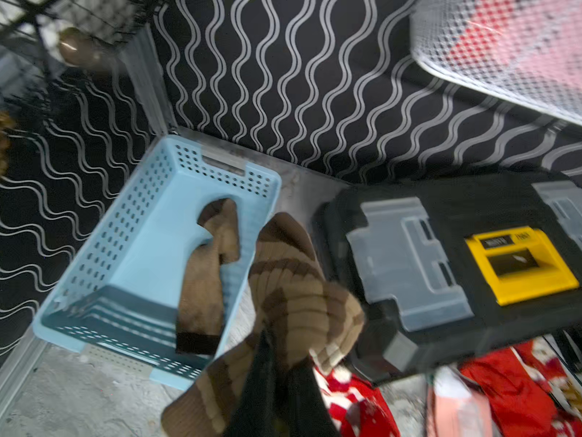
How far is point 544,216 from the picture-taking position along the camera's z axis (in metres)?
0.334

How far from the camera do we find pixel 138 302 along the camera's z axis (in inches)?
14.20

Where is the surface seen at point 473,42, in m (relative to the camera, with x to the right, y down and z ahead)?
(0.141, -0.128, 0.188)

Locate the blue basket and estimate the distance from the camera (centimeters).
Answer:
[117, 242], 35.5 centimeters

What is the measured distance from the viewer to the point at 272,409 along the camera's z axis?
0.066 m

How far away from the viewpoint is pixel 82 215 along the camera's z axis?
394 mm

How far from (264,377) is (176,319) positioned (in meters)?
0.341

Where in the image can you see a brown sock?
[290,280]

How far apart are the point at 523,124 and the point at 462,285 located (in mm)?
279

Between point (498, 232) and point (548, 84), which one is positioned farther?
point (498, 232)

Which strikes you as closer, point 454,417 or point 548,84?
point 548,84

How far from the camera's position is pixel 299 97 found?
42.3 centimetres

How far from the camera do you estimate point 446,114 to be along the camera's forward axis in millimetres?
387

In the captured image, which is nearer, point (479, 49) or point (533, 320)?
point (479, 49)

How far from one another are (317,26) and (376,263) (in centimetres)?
30.7

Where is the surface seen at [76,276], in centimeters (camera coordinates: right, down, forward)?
(-26.9, 6.8, 29.9)

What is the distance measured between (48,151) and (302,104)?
0.377 meters

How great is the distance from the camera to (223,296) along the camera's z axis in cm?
36.7

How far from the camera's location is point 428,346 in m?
0.237
